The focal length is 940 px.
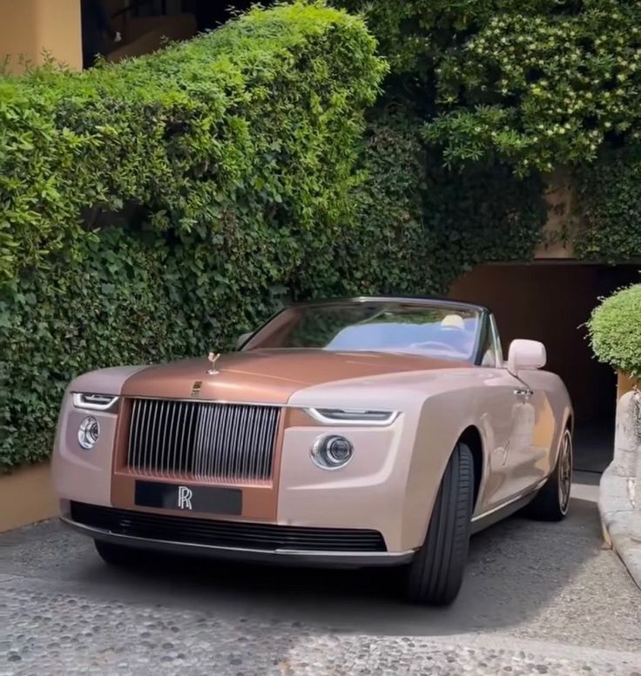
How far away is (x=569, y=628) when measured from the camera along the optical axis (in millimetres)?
4406

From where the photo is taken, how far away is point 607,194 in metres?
11.3

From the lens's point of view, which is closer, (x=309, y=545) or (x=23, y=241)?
(x=309, y=545)

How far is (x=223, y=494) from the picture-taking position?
4238mm

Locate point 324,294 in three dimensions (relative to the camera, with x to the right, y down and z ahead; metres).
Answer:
(0.04, -0.44, 9.45)

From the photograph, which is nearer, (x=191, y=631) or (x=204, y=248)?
(x=191, y=631)

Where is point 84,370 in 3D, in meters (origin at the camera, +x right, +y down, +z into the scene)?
(-1.60, 0.22, 6.41)

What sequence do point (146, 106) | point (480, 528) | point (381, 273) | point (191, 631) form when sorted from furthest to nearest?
1. point (381, 273)
2. point (146, 106)
3. point (480, 528)
4. point (191, 631)

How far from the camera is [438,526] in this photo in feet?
14.4

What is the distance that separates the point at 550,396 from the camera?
6.69m

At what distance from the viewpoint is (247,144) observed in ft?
25.0

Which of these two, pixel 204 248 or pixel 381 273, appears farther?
pixel 381 273

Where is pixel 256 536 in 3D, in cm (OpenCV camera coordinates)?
(-29, 89, 422)

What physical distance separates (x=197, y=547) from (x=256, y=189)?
167 inches

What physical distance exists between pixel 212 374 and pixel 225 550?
0.85m

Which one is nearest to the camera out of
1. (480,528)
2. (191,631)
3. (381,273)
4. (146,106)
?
(191,631)

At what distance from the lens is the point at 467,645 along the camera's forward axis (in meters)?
3.98

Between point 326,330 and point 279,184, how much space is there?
261 centimetres

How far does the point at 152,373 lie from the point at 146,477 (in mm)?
596

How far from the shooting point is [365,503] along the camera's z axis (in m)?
4.07

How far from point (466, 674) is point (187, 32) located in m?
11.6

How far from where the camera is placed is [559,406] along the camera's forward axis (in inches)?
272

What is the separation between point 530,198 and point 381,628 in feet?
27.3
